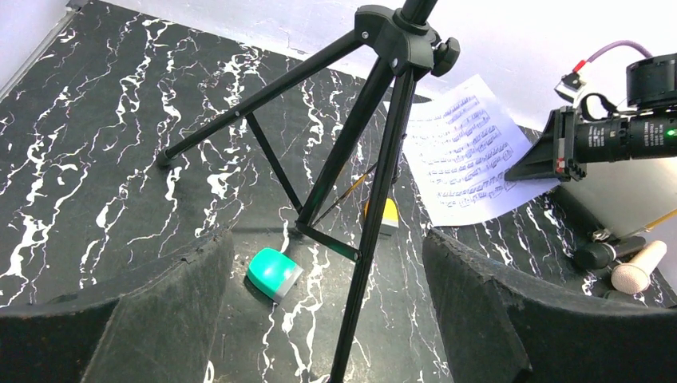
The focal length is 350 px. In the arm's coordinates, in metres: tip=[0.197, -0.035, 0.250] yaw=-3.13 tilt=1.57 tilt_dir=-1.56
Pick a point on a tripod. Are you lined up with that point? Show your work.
Tripod: pixel (376, 183)
Spot straight below the gripper: (239, 367)
Offset right in the image ≈ 0.057 m
Offset up in the image ≈ 0.090 m
Image right, in the arm's axes = (cos(yaw), sin(yaw)) = (cos(-3.13), sin(-3.13)) = (-1.000, -0.012)
Image up, in the arm's axes = (-sin(yaw), cos(yaw)) = (0.012, -1.000)
Move = offset right × image right + offset up × image up = 0.057 × (-1.000, -0.012) + 0.090 × (0.012, -1.000) = (-0.056, -0.091) m
Goal = tip + move = (0.197, -0.035) + (-0.056, -0.091) = (0.141, -0.126) m
Distance to move = √((-0.056)² + (-0.091)²) = 0.107 m
Lined up (within 0.02 m)? 0.107 ≥ 0.02, so no
